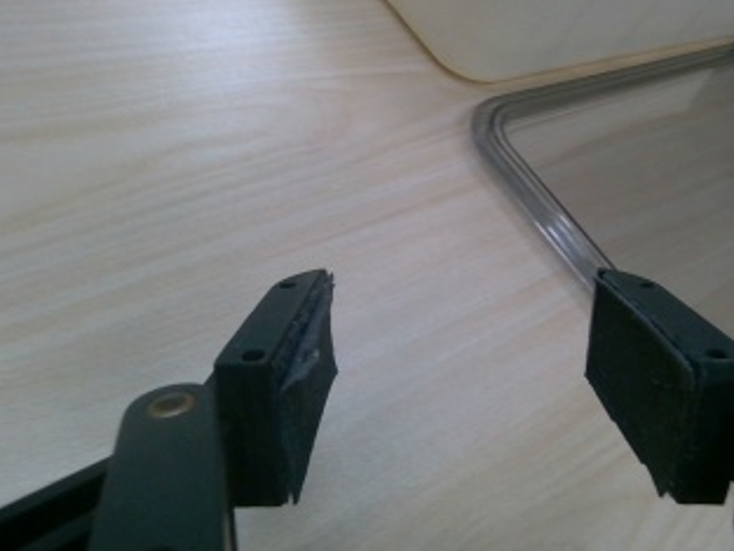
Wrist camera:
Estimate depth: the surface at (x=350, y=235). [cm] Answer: 17.9 centimeters.
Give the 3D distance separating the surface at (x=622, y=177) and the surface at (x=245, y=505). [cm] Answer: 22.1 centimeters.
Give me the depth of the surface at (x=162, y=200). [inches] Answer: 6.7 inches.
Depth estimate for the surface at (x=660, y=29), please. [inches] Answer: 10.6 inches.
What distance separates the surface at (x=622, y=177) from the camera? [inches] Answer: 9.0 inches.
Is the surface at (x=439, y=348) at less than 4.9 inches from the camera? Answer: No.
